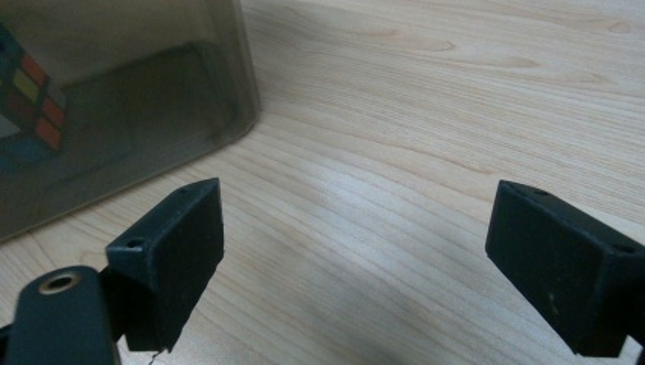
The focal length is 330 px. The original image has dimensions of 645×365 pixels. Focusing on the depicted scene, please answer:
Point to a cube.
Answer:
[29,92]

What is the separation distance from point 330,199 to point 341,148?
0.03m

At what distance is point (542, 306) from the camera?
0.250ft

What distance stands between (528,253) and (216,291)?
0.11 m

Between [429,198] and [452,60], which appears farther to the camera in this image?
[452,60]

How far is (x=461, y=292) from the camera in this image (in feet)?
0.41

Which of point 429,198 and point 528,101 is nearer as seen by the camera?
point 429,198

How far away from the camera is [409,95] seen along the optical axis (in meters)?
0.19

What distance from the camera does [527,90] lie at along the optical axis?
0.19m

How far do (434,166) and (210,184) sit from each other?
0.11m

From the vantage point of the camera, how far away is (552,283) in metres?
0.07

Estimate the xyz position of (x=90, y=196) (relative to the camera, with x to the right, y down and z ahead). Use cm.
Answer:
(-12.0, 0.8, 17.0)

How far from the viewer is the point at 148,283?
6.1 centimetres

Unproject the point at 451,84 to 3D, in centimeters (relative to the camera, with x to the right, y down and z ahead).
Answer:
(7.7, -5.8, 19.6)

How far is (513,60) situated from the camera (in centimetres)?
20.4

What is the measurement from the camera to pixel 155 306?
0.06 meters

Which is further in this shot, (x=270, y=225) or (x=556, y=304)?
(x=270, y=225)

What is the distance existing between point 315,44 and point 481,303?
0.19 m
